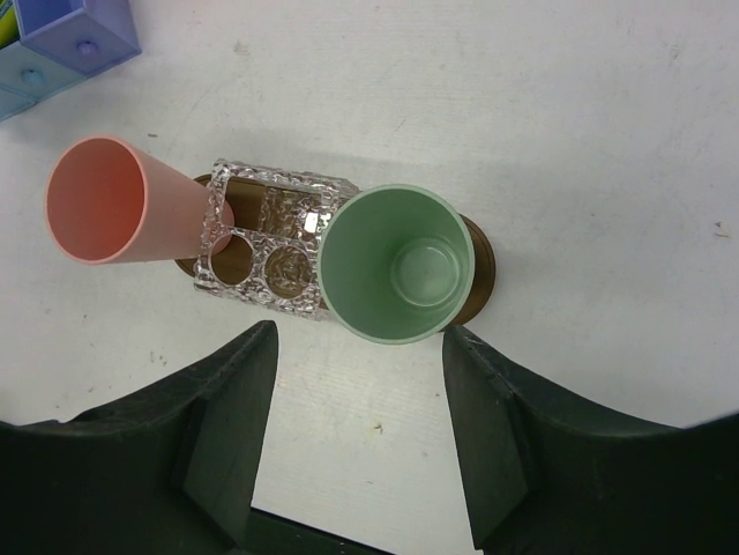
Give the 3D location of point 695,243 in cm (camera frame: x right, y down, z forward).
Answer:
(25.1, -2.5, 34.3)

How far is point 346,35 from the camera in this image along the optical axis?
421 millimetres

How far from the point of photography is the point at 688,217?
1.131 ft

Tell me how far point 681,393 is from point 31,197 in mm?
674

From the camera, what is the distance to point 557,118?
1.219ft

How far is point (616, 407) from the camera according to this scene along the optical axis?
13.95 inches

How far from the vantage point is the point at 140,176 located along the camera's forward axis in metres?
0.360

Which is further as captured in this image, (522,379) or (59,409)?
(59,409)

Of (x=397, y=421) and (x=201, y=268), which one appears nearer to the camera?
(x=201, y=268)

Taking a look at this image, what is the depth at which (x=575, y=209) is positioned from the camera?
36.6 cm

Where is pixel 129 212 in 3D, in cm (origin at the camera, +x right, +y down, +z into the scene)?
(-19.7, -5.3, 37.5)

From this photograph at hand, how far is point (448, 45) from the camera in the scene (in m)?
0.396

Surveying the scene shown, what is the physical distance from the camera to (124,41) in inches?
18.27

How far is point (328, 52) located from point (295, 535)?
0.454 meters

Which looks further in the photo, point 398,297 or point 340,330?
point 340,330

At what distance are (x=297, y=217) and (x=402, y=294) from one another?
11.4 centimetres

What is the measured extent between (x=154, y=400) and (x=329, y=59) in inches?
16.18

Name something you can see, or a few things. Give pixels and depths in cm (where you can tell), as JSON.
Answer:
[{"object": "green cup", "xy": [398, 264], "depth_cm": 38.0}, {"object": "clear holder", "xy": [271, 237]}, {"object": "pink cup", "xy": [110, 202], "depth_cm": 35.5}, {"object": "brown tray", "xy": [480, 272]}]
